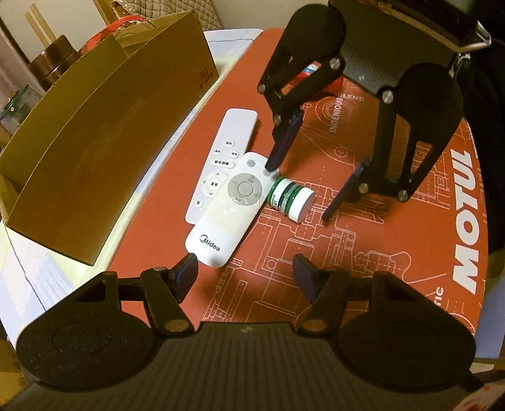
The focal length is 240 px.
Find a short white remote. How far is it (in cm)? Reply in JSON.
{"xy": [228, 216], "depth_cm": 20.9}
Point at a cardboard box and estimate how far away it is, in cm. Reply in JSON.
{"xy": [74, 163], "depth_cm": 18.0}
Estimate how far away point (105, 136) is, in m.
0.205
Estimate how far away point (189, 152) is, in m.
0.284
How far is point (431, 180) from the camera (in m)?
0.199
